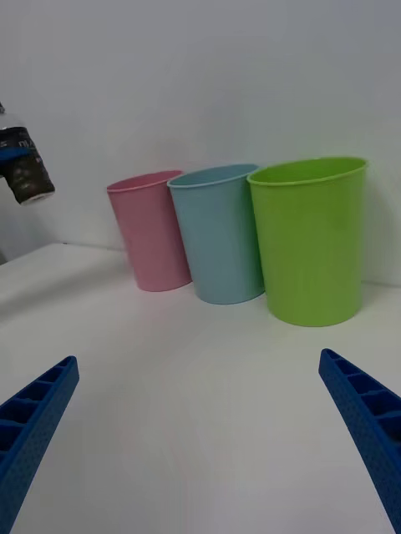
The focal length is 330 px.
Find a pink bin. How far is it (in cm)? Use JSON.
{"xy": [151, 229], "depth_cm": 61.8}
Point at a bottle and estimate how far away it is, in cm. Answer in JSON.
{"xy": [23, 167], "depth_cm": 45.9}
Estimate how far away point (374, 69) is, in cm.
40.2
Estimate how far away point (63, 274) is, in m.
0.89
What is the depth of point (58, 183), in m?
0.97
